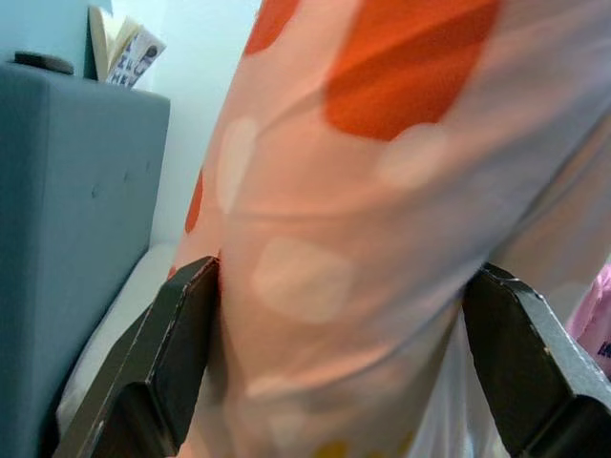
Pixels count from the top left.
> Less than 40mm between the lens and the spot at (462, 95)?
no
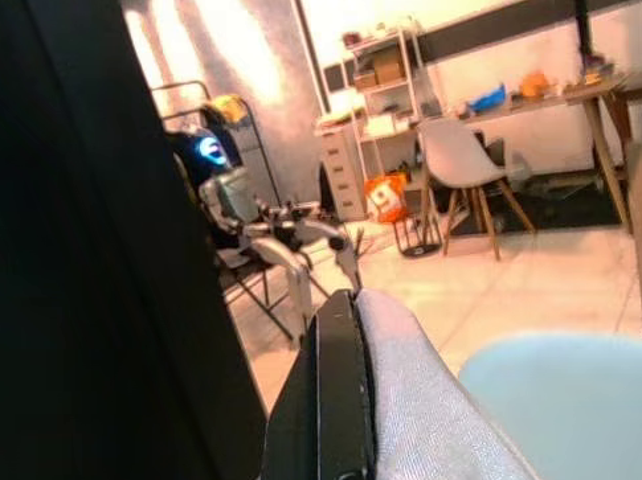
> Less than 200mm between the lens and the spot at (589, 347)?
no
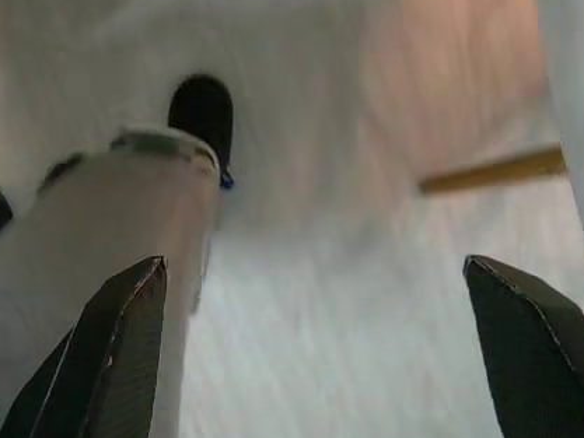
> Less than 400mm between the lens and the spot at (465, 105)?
no
